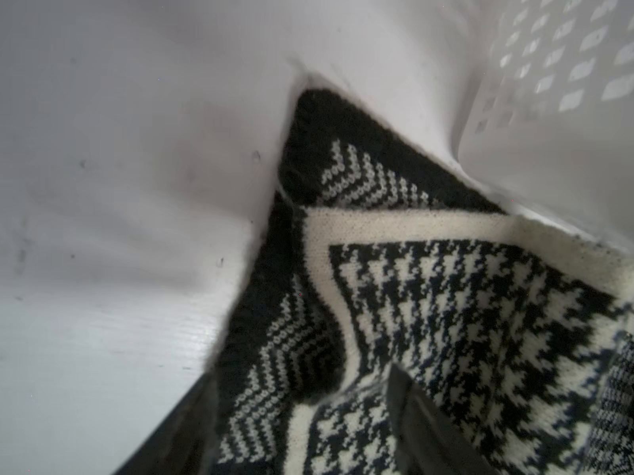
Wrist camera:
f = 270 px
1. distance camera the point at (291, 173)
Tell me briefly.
Maybe 0.122 metres.
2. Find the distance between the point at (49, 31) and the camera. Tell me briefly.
It's 0.082 metres away.
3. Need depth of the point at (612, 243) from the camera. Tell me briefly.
0.126 metres, roughly.
